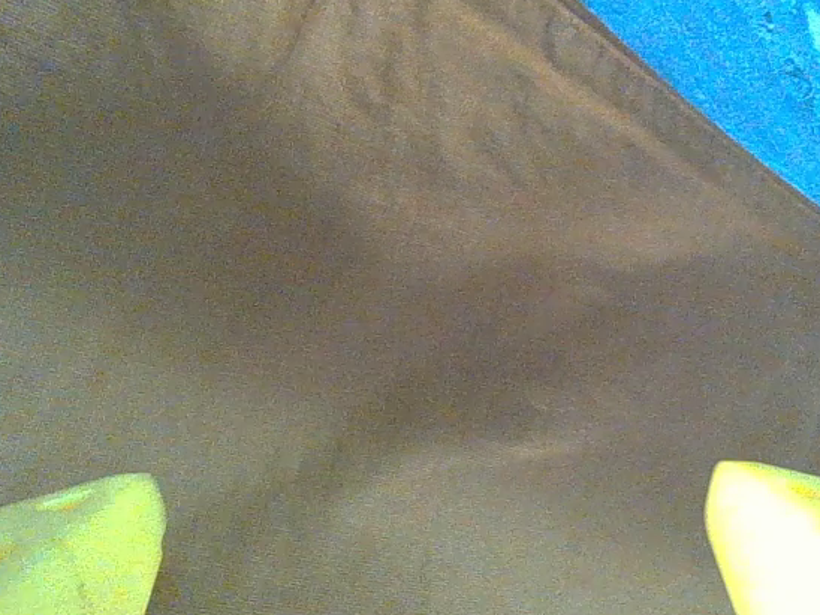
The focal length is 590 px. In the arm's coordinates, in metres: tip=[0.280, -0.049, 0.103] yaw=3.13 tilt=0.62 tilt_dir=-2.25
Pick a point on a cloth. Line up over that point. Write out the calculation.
Cloth: pixel (332, 234)
Spot straight below the gripper: (324, 415)
Error right in the image: about 0.002 m
Error up in the image: about 0.049 m
Image right, in the arm's axes = (cos(yaw), sin(yaw)) = (cos(3.13), sin(3.13)) = (-1.000, 0.012)
Image up, in the arm's axes = (-sin(yaw), cos(yaw)) = (-0.012, -1.000)
Move = error right * image right + error up * image up = 0.002 * (-1.000, 0.012) + 0.049 * (-0.012, -1.000) = (-0.003, -0.049) m
Target = tip + move = (0.280, -0.049) + (-0.003, -0.049) = (0.277, -0.098) m
Length of the move = sqrt((-0.003)^2 + (-0.049)^2) = 0.049 m
Already lined up (within 0.02 m)? 0.049 >= 0.02, so no
